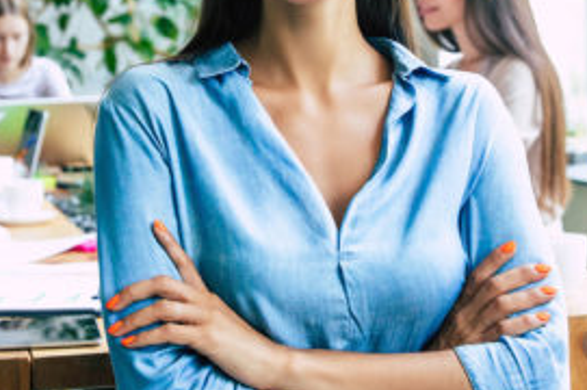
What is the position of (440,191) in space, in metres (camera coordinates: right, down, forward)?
(0.15, 0.00, 1.21)

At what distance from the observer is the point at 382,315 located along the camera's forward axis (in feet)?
3.90

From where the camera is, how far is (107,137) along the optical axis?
1181 millimetres

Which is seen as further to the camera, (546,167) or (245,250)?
(546,167)

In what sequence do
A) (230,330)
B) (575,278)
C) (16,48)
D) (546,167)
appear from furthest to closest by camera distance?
(16,48), (546,167), (575,278), (230,330)

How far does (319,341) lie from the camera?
1189 mm

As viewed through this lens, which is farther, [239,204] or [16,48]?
[16,48]

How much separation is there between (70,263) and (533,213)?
951 mm

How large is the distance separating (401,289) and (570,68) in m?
3.54

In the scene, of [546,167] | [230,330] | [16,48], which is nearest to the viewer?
[230,330]

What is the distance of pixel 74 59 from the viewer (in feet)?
16.3

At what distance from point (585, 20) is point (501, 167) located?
3.35m

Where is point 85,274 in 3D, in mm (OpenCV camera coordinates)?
(-322, 122, 1855)

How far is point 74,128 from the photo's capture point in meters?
3.50

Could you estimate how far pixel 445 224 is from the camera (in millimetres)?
1208

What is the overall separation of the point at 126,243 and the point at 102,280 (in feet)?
0.15

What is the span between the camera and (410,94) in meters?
1.27

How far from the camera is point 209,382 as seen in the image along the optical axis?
114cm

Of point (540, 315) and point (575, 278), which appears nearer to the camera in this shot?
point (540, 315)

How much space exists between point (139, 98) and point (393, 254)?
0.97 feet

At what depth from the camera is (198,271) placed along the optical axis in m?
1.18

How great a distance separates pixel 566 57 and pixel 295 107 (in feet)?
11.5

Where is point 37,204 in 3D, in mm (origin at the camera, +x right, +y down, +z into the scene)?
(-540, 20, 2527)
